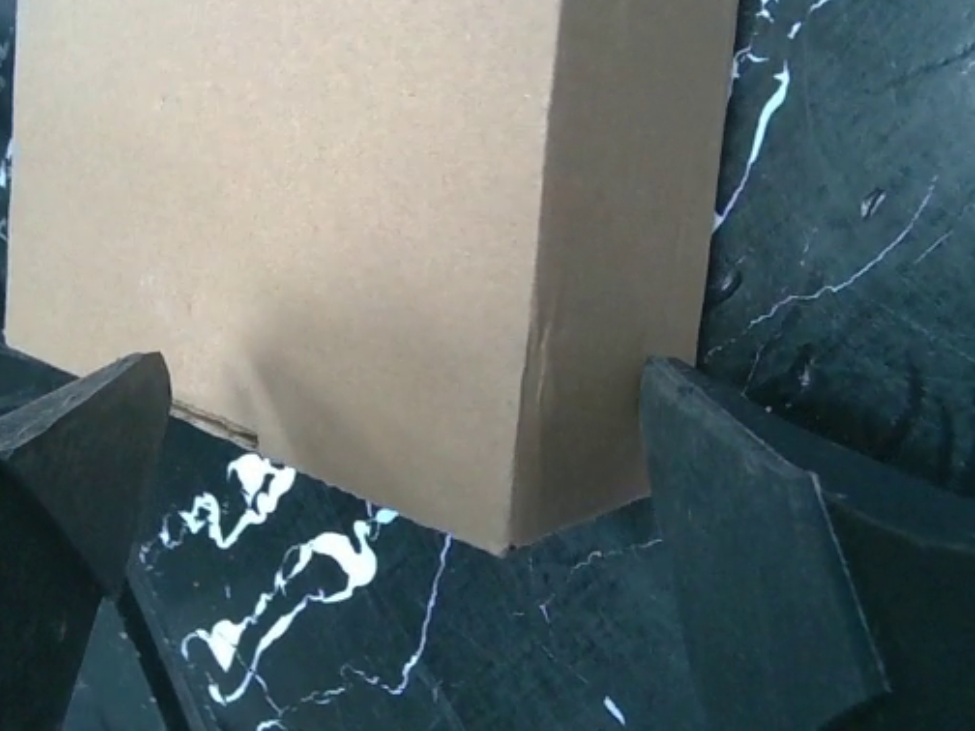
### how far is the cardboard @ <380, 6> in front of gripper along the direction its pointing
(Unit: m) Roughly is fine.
Around 0.05 m.

